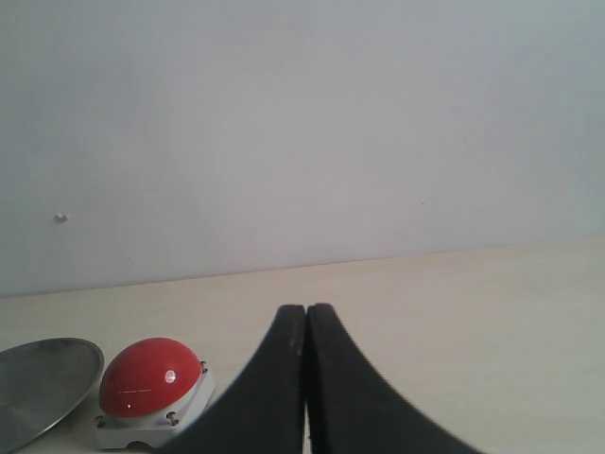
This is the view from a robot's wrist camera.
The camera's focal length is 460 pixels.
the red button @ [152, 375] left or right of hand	Left.
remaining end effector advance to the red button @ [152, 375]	235 mm.
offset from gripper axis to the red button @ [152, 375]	Left: 129 mm, then down: 206 mm.
